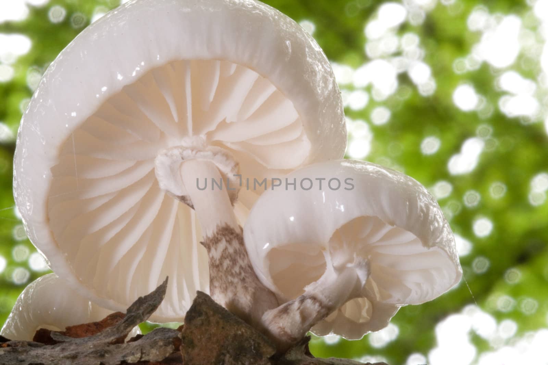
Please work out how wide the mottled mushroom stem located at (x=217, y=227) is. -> 0.005 m
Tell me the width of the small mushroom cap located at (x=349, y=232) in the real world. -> 0.029 m
